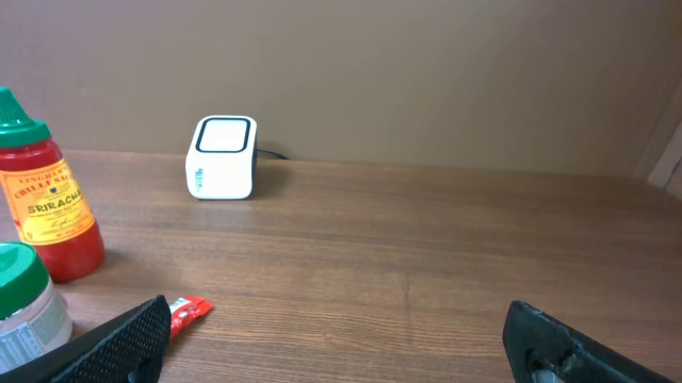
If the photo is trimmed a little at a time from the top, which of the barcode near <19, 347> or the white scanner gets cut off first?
The white scanner.
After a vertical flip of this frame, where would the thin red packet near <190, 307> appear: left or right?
Left.
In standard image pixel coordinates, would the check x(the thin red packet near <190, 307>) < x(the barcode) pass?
No.
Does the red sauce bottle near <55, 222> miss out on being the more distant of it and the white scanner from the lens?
Yes.
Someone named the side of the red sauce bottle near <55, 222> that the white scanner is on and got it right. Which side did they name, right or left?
Right.
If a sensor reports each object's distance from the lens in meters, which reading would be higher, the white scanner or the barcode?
The white scanner.
